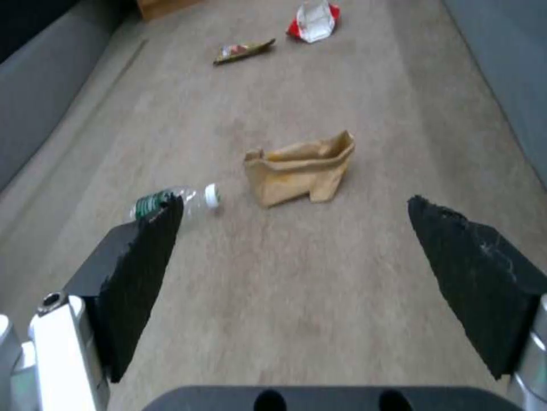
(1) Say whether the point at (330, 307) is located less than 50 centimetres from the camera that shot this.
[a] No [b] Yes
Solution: [b] Yes
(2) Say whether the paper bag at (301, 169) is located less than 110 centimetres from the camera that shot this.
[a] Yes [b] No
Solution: [a] Yes
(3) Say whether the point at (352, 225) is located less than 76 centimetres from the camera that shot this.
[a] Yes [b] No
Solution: [a] Yes
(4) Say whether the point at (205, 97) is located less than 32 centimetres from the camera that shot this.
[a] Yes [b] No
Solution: [b] No
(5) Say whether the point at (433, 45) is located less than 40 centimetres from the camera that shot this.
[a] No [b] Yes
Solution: [a] No
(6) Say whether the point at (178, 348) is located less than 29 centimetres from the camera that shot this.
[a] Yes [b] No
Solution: [b] No
